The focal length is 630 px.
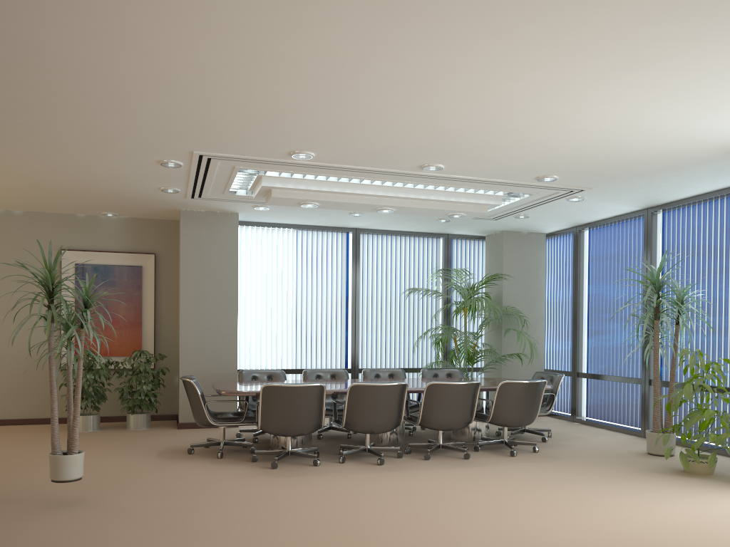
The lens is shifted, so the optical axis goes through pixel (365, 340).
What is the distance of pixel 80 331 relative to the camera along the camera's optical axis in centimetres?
485

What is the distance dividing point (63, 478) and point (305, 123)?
335 cm

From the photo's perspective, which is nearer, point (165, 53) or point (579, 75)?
point (165, 53)

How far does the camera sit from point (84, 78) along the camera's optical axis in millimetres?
4205

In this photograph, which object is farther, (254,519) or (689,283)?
(689,283)

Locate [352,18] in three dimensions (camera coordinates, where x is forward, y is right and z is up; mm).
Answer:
(3358, -67, 1723)

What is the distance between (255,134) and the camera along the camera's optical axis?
5.35 metres

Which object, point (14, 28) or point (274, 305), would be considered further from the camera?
point (274, 305)

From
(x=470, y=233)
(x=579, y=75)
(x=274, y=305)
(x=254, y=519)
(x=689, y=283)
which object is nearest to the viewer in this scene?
(x=579, y=75)

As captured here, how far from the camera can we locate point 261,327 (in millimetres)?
9774

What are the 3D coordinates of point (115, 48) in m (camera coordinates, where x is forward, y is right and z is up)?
(3.75, -1.49, 1.74)

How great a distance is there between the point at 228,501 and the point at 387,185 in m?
3.98

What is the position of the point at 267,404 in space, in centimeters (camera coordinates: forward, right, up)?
(621, -96, -64)

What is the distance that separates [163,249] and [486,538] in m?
7.09

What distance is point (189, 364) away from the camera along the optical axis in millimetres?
8724

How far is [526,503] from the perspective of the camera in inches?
199

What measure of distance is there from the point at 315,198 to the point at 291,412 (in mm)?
2498

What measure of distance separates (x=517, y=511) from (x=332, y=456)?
8.33 ft

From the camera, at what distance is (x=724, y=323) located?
7322mm

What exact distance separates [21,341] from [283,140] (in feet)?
18.6

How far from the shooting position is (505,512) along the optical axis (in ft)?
15.7

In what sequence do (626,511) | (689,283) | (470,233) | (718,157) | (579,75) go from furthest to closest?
(470,233) → (689,283) → (718,157) → (626,511) → (579,75)

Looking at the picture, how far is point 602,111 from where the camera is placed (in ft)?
15.5
